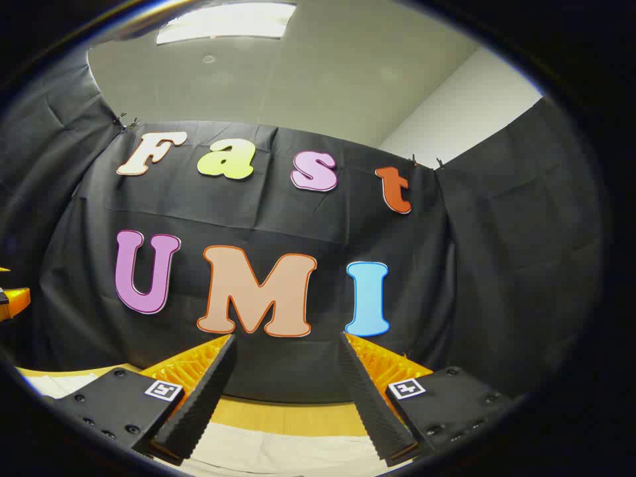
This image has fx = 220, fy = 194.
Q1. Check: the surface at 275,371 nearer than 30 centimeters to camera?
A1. no

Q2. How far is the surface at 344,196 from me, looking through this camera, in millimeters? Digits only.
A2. 842

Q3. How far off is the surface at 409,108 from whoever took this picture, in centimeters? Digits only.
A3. 186.2

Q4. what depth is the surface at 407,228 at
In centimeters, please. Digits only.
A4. 91.8

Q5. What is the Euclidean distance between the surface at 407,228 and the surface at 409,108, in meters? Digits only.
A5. 2.018

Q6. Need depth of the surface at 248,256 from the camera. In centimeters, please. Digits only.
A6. 62.6

